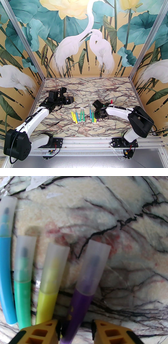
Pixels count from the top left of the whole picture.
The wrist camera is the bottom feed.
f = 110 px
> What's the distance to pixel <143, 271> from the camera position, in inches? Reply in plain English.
The depth is 3.2 inches.
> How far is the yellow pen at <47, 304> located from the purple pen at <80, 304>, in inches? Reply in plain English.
Roughly 1.0 inches.
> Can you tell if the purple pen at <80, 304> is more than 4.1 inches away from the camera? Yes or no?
No
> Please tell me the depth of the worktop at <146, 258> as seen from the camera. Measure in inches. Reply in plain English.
3.1 inches.
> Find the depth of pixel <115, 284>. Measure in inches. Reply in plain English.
Around 3.3 inches.
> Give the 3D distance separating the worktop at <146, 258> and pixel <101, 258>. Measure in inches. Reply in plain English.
Somewhere around 1.6 inches.
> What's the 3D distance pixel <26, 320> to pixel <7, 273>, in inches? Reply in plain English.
About 1.9 inches apart.
